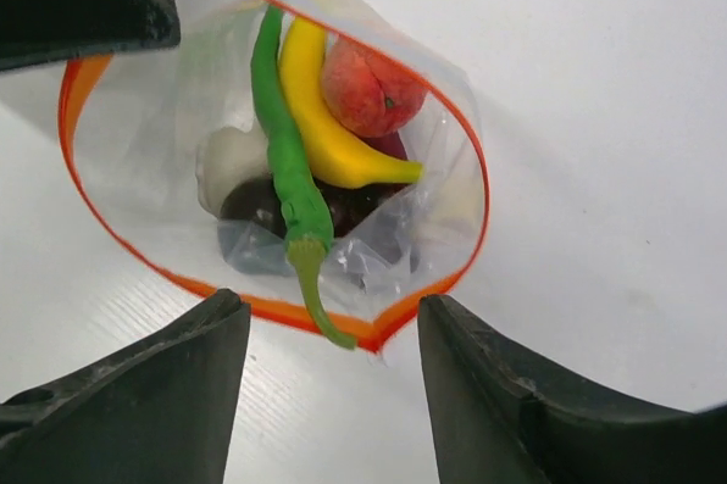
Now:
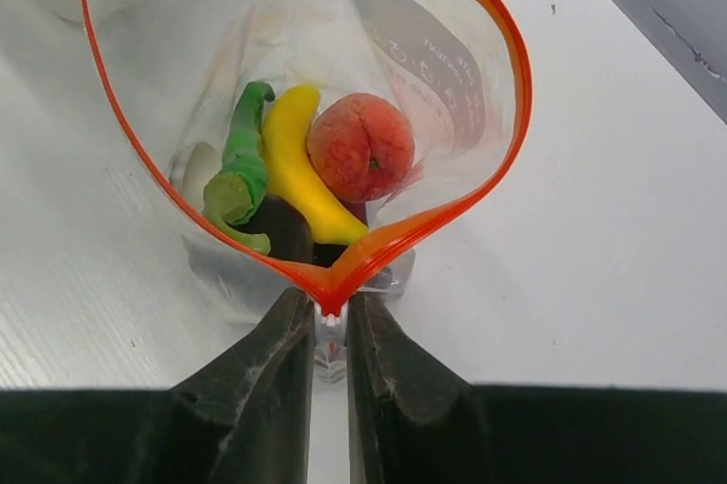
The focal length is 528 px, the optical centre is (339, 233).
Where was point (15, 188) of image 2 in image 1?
[112, 254]
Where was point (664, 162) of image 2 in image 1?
out of view
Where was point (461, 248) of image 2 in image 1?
[527, 173]
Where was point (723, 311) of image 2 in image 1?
out of view
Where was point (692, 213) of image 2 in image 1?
out of view
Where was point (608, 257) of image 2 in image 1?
[693, 130]
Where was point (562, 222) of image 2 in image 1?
[633, 108]
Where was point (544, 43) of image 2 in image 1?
out of view
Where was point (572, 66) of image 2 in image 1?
out of view
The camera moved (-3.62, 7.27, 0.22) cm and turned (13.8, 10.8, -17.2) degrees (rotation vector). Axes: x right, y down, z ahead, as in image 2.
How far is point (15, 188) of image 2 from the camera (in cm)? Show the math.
Match in image 1: (112, 254)
Lens distortion: small
Corrected for the turn = (112, 254) rotated by (-13.8, -10.8, 17.2) degrees = (-40, 298)
Shift in y = 298 − 188 = 110 px
Pixels from centre = 298 − 233 = 65 px
Depth = (focal length × move down − pixels from centre × move ahead) / shift = (528 × 7.27 − 65 × 0.22) / 110 = (3838.56 − 14.3) / 110 = 3824.26 / 110 = 34.8 cm
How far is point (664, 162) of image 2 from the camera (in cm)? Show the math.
Match in image 1: out of view, so can't triangulate
Estimated depth ≈ 47.9 cm
